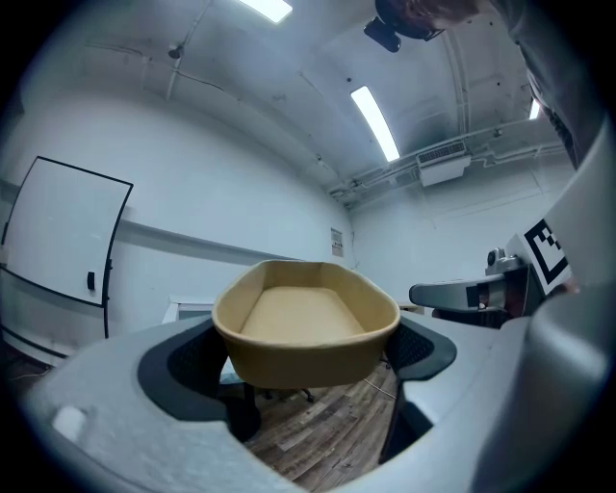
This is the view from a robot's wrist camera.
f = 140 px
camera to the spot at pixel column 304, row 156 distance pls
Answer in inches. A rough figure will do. 85 in
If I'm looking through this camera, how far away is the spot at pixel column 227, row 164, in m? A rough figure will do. 1.44 m
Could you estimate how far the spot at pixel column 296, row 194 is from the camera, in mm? 2230 mm
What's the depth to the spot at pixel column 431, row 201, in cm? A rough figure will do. 227 cm
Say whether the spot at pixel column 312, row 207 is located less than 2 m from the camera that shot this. no
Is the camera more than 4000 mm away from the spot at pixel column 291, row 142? no
